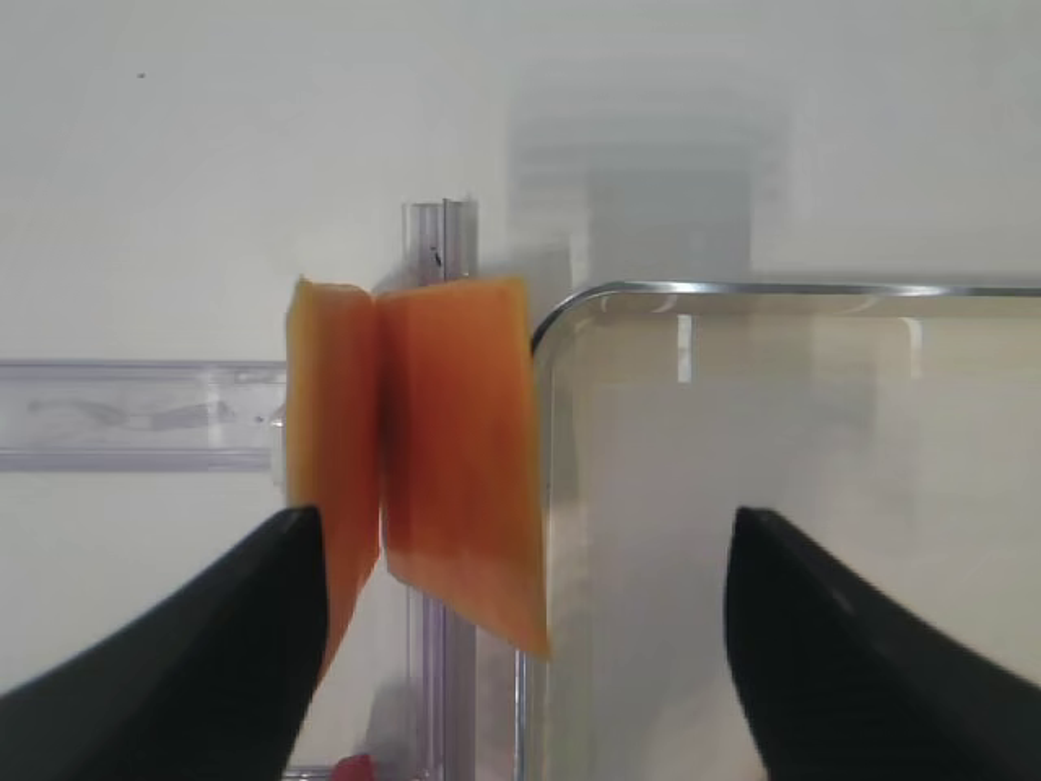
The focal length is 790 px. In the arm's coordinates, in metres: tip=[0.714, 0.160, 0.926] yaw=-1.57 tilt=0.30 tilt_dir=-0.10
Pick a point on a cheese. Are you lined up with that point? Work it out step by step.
Cheese: at (425, 440)
Spot straight below the gripper: (518, 470)
Error right in the image ≈ -0.022 m
Error up in the image ≈ 0.000 m
Image right, in the arm's axes = (cos(yaw), sin(yaw)) = (cos(-1.57), sin(-1.57)) = (0.001, -1.000)
Image up, in the arm's axes = (-sin(yaw), cos(yaw)) = (1.000, 0.001)
Move = error right × image right + error up × image up = -0.022 × (0.001, -1.000) + 0.000 × (1.000, 0.001) = (0.000, 0.022) m
Target = tip + move = (0.714, 0.160) + (0.000, 0.022) = (0.714, 0.182) m
Length of the move = √(0.000² + 0.022²) = 0.022 m
Lined up (within 0.02 m)? 0.022 ≥ 0.02, so no
